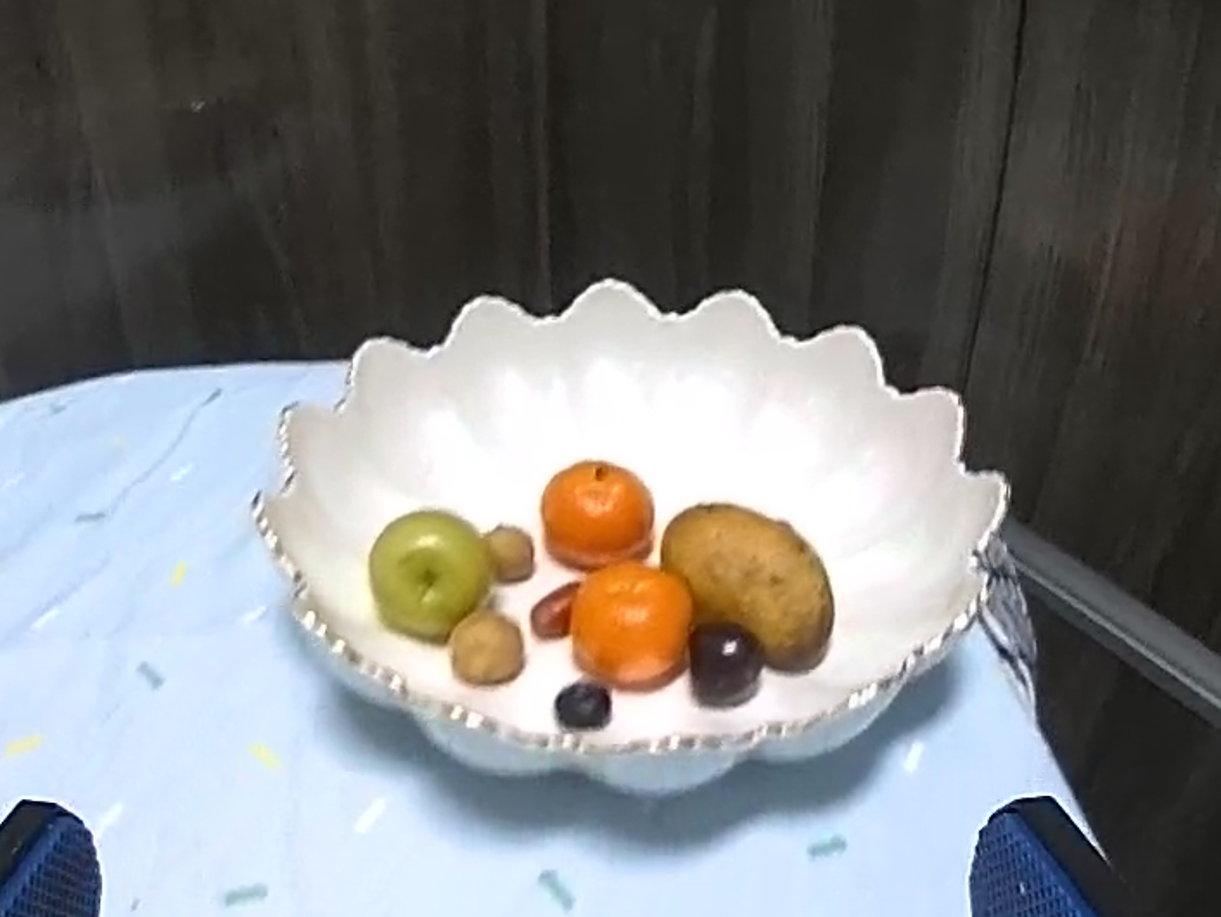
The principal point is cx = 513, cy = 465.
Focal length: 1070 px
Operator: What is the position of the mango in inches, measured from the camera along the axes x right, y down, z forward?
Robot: [3.1, 1.3, 15.2]
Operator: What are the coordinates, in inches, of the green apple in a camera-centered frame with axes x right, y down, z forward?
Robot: [-1.5, 1.1, 15.4]
